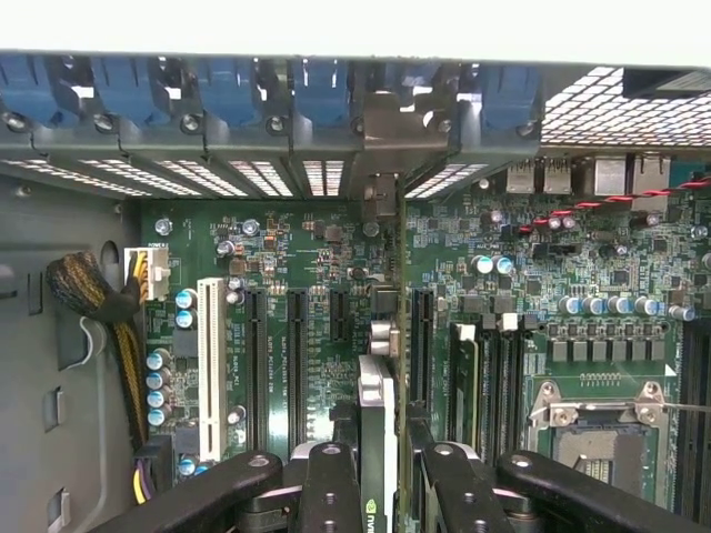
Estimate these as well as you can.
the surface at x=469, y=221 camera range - 22.0 centimeters
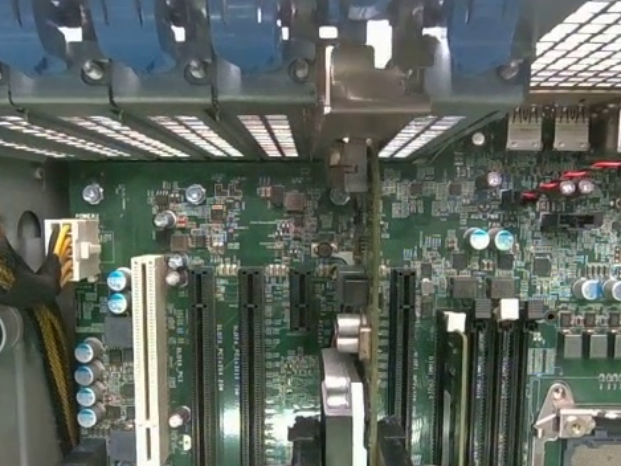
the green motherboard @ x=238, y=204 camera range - 21.5 centimeters
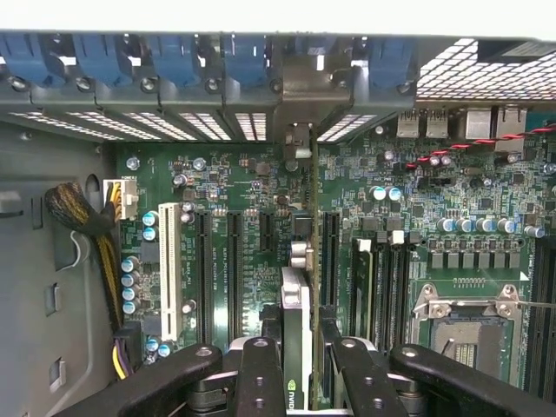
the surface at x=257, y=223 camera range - 22.2 centimeters
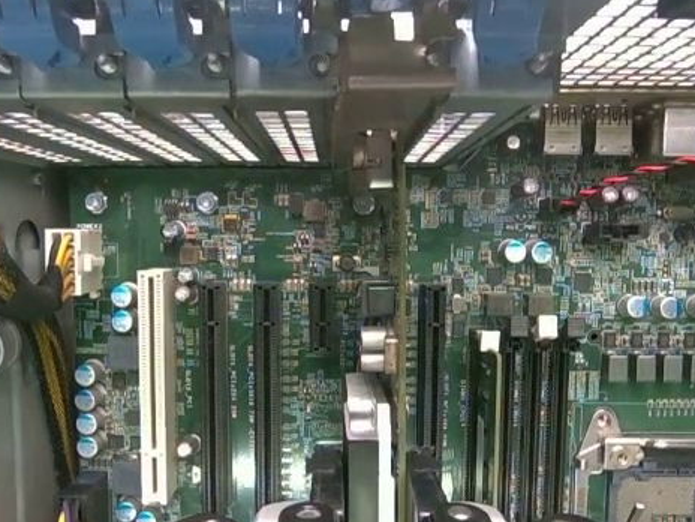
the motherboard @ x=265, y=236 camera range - 22.3 centimeters
